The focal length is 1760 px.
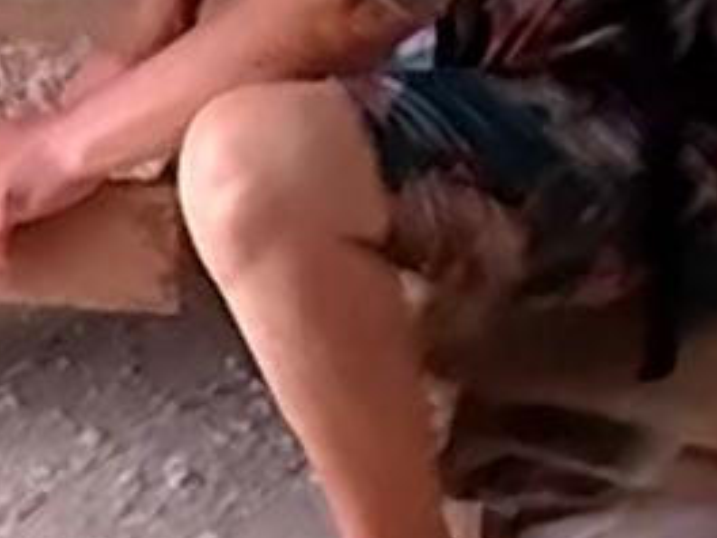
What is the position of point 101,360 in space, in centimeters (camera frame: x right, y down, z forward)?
(-28.9, 10.2, 196.7)

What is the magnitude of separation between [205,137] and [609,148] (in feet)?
0.932

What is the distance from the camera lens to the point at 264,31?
1.171m

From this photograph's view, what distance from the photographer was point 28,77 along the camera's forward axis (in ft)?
5.610

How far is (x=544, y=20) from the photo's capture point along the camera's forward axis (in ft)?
4.275

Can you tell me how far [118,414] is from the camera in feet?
6.232

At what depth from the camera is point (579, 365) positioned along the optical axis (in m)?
1.341

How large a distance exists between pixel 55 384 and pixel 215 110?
2.858 feet

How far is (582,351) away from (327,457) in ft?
0.706

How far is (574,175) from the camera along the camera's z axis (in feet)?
3.980

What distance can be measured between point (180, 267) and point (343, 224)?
0.694ft

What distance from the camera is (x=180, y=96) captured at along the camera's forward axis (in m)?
1.222

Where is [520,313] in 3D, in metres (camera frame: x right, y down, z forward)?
(0.116, 0.033, 1.291)

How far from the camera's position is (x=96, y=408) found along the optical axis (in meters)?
1.902

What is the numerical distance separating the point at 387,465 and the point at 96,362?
0.732 meters

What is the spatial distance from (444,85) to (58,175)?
0.296 m

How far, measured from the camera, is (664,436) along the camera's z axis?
1.367m

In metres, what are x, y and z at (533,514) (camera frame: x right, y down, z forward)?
(0.158, 0.223, 1.604)
